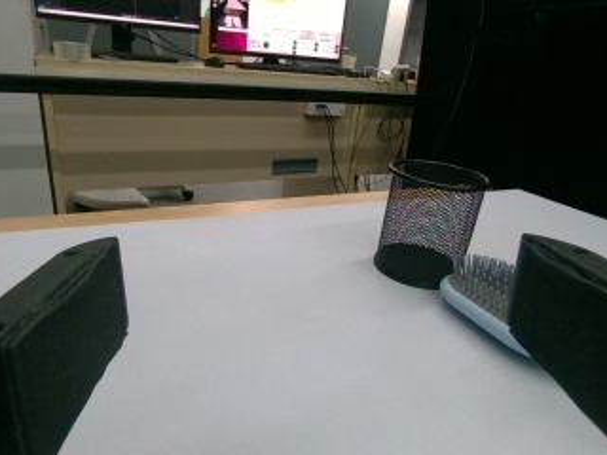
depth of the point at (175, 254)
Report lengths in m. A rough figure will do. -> 0.38
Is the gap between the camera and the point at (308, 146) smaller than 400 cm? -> yep
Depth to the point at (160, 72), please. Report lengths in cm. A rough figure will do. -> 128
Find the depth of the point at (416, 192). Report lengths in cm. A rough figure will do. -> 35
